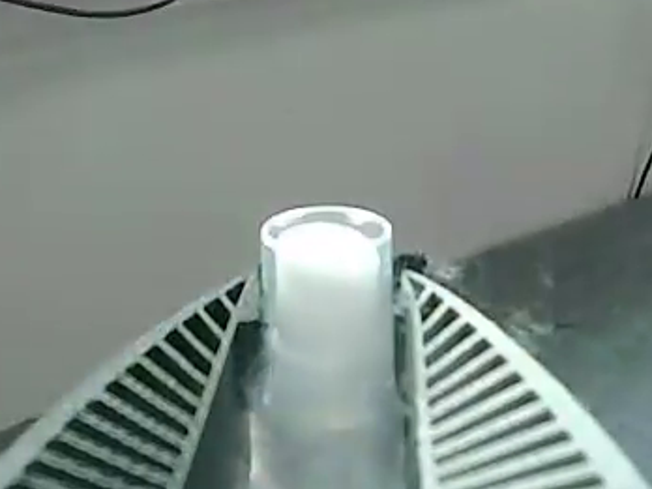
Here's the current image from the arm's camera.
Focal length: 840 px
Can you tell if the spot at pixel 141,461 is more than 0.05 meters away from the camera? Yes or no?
Yes
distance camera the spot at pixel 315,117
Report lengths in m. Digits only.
0.507
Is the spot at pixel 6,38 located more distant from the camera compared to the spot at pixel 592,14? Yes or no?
No
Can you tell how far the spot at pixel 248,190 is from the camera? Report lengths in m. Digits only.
0.506
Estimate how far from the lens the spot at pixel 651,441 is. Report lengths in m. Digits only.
0.487
